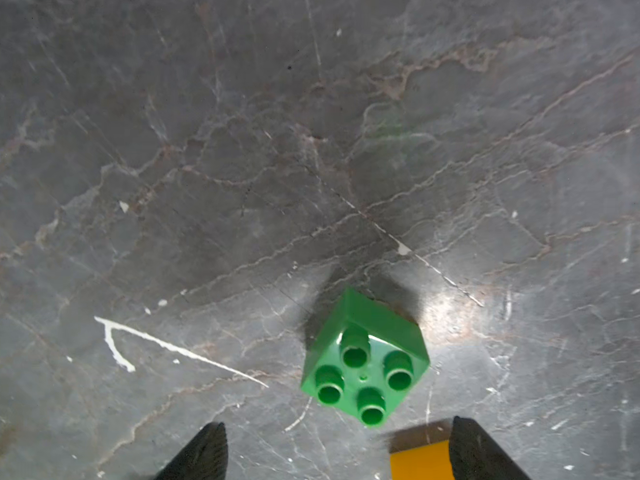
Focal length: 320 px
Q1. Is the small green brick at (367, 358) on the gripper's line, within 0.038 meters? Reply YES or NO.
A1. YES

